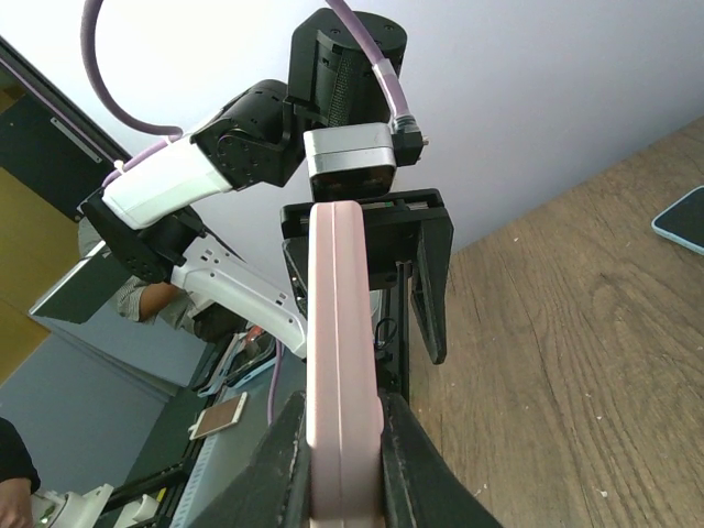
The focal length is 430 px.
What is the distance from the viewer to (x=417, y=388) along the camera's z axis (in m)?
0.588

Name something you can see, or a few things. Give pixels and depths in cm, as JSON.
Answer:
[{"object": "case", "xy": [341, 331], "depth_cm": 8.3}]

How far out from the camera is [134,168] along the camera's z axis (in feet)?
1.377

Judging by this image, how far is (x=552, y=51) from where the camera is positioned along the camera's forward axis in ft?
2.030

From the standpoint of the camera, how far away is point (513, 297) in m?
0.586

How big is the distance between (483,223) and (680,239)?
353 mm

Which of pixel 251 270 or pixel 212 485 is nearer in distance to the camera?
pixel 251 270

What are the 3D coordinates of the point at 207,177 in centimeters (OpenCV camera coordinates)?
(-12.2, -7.4, 36.8)

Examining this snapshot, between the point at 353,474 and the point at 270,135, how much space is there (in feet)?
0.929

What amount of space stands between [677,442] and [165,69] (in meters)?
0.802

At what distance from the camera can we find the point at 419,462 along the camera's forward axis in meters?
0.064

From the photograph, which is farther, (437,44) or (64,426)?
(64,426)

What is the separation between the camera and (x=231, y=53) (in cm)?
66.0

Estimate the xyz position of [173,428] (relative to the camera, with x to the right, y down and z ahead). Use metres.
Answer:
(-1.242, 1.158, 2.998)

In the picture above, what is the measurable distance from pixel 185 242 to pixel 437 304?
364 millimetres

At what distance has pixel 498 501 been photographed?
409mm

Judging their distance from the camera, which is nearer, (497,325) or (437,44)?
(497,325)

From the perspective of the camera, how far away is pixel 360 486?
6.9 centimetres
